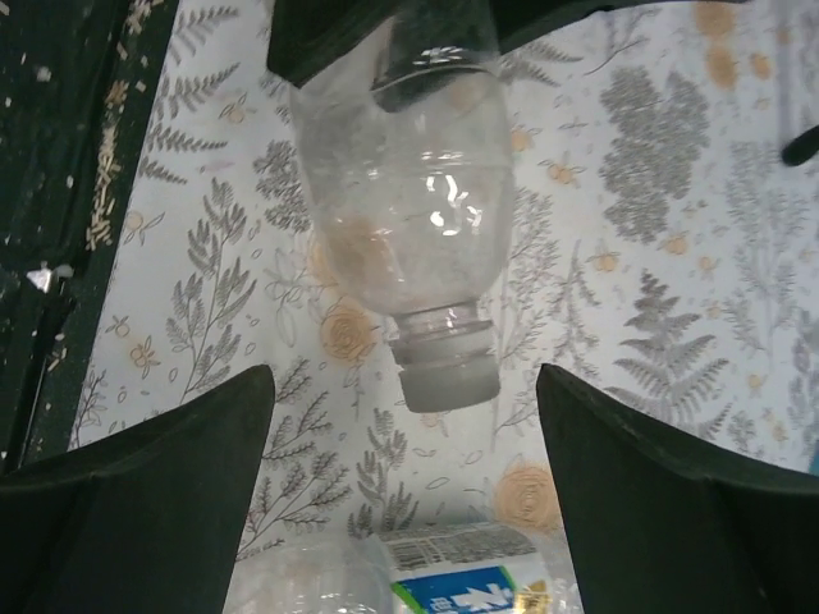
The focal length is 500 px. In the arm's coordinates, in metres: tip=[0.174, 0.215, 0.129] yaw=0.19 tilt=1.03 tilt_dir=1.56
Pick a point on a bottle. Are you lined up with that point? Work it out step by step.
Bottle: pixel (402, 124)
Spot straight below the gripper: (405, 377)
Gap right in the image ~ -0.010 m
Gap up in the image ~ 0.065 m
Image right, in the arm's axes = (cos(yaw), sin(yaw)) = (cos(0.19), sin(0.19)) = (0.982, 0.189)
Image up, in the arm's axes = (-sin(yaw), cos(yaw)) = (-0.189, 0.982)
Move = gap right * image right + gap up * image up = -0.010 * (0.982, 0.189) + 0.065 * (-0.189, 0.982) = (-0.022, 0.062) m
Target = tip + move = (0.174, 0.215) + (-0.022, 0.062) = (0.152, 0.277) m
Distance to move = sqrt((-0.022)**2 + 0.062**2) = 0.066 m
Lined up (within 0.02 m)? 0.066 >= 0.02, so no
